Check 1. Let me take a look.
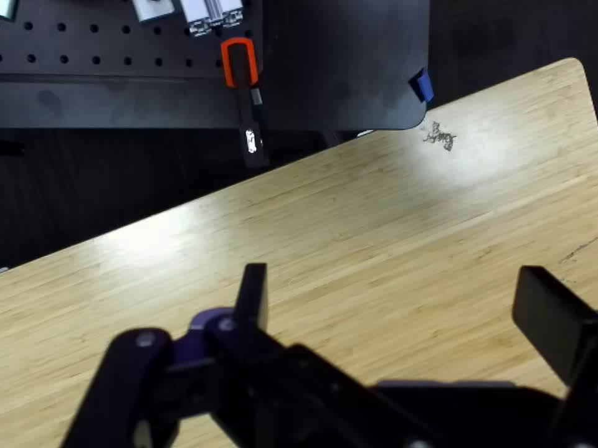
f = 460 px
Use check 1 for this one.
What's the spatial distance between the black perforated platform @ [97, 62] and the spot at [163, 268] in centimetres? 23.9 centimetres
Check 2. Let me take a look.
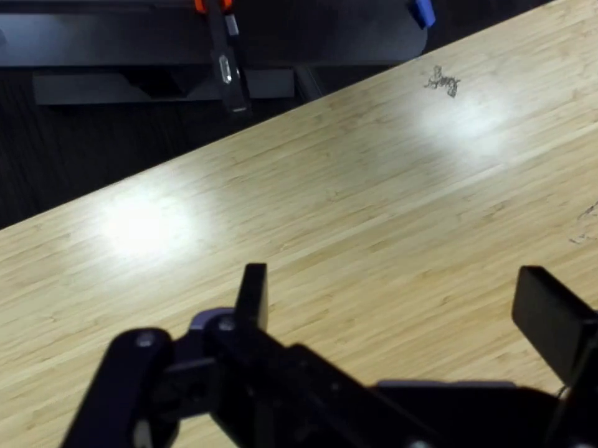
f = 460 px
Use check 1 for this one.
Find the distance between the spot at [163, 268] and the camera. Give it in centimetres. 54.5 centimetres
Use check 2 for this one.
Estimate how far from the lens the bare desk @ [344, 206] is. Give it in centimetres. 50.7 centimetres
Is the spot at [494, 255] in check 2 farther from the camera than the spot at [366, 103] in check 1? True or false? true
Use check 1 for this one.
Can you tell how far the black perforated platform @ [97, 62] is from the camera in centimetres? 40.9 centimetres
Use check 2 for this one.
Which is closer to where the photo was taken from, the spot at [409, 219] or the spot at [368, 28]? the spot at [368, 28]
